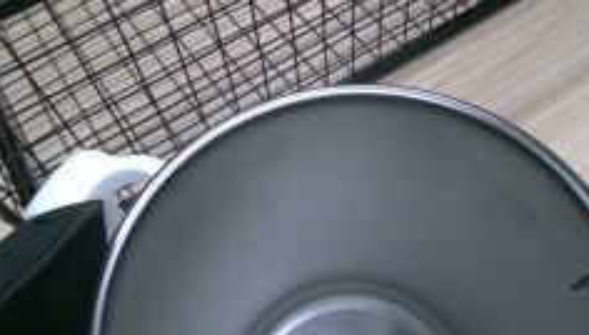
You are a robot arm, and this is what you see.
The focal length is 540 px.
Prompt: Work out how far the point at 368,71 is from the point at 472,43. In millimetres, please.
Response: 52 millimetres

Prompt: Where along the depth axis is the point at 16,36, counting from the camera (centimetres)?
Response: 27.3 centimetres

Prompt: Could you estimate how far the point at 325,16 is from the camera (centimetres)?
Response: 25.6 centimetres

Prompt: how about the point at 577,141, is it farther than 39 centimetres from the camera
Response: no

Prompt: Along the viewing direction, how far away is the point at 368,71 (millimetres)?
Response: 236 millimetres

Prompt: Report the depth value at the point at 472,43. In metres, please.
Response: 0.246 metres

